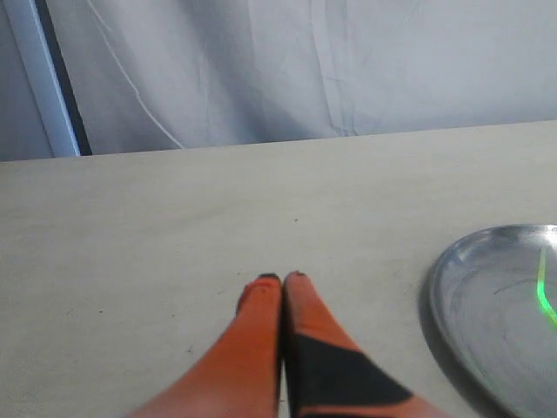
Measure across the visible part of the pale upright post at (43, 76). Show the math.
Actual size ~ 4.1 cm
Endpoints: (29, 81), (56, 73)
Apparent size = sqrt((56 - 29)**2 + (81 - 73)**2) = 28 px
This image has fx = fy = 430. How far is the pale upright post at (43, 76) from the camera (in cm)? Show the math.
Distance from the camera = focal length * actual size / apparent size = 430 * 4.1 / 28 = 63.0 cm
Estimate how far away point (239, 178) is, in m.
0.580
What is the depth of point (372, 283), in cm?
38.8
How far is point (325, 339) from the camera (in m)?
0.082
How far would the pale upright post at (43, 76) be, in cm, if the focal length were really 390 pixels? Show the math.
Distance from the camera = focal length * actual size / apparent size = 390 * 4.1 / 28 = 57.1 cm
